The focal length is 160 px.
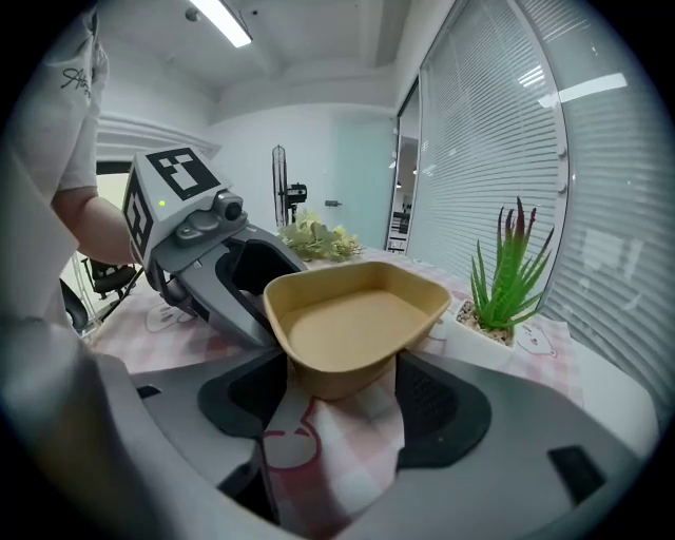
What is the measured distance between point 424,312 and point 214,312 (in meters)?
0.170

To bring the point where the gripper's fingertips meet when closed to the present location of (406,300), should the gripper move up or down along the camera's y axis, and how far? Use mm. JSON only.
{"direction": "up", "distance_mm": 24}

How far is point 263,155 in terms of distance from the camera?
189.7cm

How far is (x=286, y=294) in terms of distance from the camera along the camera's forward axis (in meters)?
0.148

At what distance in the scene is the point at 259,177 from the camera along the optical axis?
202.0cm

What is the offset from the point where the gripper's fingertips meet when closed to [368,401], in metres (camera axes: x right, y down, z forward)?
(0.028, 0.037, -0.015)

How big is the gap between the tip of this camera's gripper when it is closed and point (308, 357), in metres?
0.020

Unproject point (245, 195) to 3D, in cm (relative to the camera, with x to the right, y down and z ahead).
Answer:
(-143.1, -116.8, 213.7)

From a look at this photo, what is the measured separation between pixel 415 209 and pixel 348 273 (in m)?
1.276

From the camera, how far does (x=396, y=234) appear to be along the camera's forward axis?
98.19 inches

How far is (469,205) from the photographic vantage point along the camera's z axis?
0.568 m

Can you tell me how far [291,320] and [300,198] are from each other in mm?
1307

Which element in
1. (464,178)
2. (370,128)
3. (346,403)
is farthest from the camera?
(370,128)

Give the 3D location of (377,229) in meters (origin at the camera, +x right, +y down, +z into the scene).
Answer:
(0.550, -0.583, 2.161)

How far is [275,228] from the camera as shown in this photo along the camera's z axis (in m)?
2.284

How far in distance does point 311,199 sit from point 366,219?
0.806 m

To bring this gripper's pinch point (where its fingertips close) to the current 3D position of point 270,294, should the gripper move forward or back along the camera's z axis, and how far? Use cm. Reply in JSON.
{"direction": "forward", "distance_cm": 2.3}

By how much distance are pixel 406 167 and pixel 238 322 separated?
9.053ft

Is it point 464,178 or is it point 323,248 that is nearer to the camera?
point 323,248

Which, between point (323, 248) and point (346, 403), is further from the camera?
point (323, 248)

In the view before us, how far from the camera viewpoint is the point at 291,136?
5.837 feet

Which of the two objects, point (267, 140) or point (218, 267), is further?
point (267, 140)

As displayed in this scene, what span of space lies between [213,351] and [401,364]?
0.502ft

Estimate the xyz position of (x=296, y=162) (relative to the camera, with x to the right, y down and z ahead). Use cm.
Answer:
(-55.9, -148.1, 190.8)

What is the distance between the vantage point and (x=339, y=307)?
0.173 meters

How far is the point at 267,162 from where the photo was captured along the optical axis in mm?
1933

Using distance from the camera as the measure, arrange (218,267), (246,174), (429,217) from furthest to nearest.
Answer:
(246,174) > (429,217) > (218,267)
